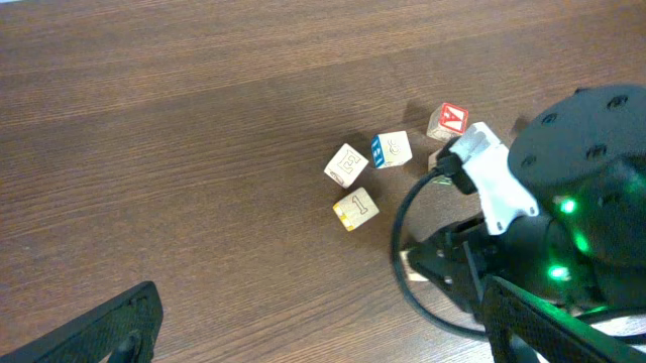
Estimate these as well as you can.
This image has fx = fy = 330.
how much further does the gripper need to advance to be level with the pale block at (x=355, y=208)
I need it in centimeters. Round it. 20 centimeters
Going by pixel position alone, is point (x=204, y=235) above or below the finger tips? above
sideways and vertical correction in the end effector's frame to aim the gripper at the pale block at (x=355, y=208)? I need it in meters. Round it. right 0.03 meters, down 0.09 meters
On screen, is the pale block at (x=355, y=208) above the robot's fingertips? yes
